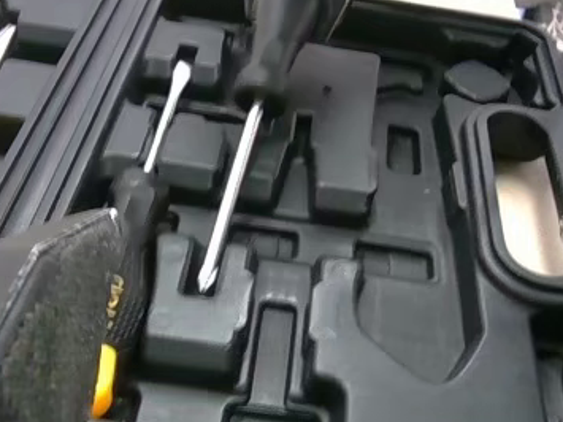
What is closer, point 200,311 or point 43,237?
point 43,237

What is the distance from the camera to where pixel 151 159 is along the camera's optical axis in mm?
223

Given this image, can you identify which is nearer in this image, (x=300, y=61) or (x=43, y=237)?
(x=43, y=237)

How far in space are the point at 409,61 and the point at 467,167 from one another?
0.08 metres

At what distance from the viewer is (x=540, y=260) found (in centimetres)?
22.4

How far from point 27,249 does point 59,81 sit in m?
0.18

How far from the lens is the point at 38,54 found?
25.9 centimetres

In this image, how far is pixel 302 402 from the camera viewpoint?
17.4 cm

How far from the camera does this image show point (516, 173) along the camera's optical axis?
0.26 metres

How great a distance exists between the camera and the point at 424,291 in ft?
0.68

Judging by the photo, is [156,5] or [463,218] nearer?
[463,218]

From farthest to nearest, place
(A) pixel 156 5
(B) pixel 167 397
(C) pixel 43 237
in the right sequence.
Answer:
(A) pixel 156 5, (B) pixel 167 397, (C) pixel 43 237

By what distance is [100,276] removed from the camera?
92mm

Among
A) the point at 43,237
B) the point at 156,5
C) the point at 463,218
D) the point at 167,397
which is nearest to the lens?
the point at 43,237

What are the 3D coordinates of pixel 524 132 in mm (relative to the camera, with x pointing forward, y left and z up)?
(252, -98, 32)

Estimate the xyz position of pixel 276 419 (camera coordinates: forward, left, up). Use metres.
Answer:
(0.172, 0.002, -0.059)

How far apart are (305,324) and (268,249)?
3.8 cm

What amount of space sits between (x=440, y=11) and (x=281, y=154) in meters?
0.11

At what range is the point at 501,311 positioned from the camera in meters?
0.19

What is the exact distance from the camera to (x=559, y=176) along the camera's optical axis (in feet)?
0.75

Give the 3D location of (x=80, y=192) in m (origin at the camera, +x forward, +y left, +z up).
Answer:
(0.206, 0.065, 0.006)

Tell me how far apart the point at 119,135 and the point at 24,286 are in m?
0.17

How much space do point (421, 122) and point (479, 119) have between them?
31 millimetres
